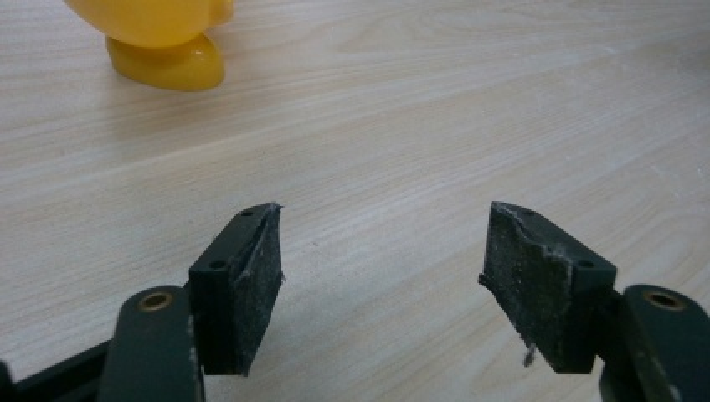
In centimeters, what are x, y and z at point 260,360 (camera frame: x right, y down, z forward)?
(-2.9, 4.9, 11.1)

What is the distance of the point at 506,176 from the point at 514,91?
0.255 ft

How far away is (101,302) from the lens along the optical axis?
110 mm

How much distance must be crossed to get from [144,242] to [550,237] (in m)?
0.122

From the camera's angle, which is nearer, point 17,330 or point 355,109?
point 17,330

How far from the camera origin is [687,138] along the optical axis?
0.245 m

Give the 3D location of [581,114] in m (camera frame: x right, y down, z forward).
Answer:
(0.146, -0.056, 0.233)

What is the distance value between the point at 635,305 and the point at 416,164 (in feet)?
0.392

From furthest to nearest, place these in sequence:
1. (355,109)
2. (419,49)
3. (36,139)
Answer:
(419,49) → (355,109) → (36,139)

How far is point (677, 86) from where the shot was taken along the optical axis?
28.9cm

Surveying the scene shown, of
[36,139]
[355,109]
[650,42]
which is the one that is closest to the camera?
[36,139]

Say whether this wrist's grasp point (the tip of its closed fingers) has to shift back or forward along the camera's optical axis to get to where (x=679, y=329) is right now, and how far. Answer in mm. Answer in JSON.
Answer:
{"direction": "back", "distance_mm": 58}

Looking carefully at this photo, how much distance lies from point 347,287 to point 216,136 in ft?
0.280

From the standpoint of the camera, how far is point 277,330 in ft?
0.385

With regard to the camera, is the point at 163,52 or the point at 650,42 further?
the point at 650,42

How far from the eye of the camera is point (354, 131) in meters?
0.177

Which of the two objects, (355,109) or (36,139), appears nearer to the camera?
(36,139)

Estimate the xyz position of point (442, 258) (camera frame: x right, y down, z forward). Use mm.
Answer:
(35, 23, 147)

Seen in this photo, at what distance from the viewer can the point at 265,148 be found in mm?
158

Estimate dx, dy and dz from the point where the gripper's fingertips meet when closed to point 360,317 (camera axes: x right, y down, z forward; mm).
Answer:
(-8, 33, 12)

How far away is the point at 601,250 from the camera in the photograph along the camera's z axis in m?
0.171

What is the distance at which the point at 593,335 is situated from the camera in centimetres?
6.9

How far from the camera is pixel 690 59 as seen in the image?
12.78 inches

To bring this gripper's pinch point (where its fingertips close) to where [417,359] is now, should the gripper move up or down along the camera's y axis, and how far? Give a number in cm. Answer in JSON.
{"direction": "down", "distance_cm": 4.6}

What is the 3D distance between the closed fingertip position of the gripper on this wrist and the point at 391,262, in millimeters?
32

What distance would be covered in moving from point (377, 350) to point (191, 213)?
0.270 feet
